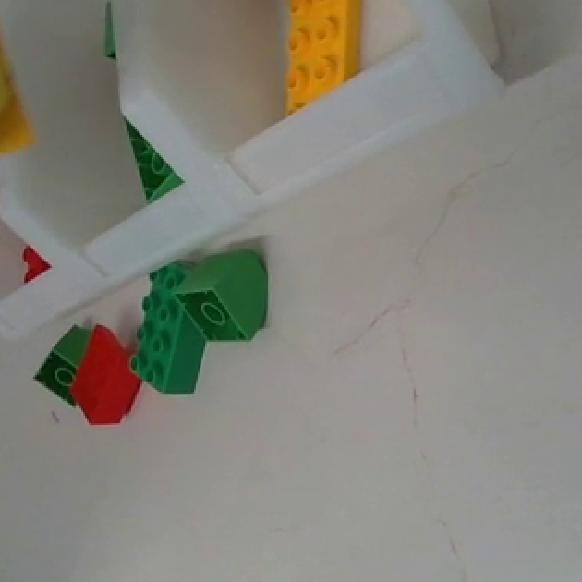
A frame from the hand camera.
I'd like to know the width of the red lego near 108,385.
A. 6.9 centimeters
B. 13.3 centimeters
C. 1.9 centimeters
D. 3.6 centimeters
D
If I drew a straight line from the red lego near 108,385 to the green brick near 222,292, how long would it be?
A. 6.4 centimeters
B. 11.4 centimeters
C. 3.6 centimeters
B
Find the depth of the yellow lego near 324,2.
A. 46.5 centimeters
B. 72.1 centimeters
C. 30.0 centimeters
C
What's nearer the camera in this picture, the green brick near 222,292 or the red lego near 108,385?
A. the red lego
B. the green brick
B
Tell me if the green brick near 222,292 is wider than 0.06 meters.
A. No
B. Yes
A
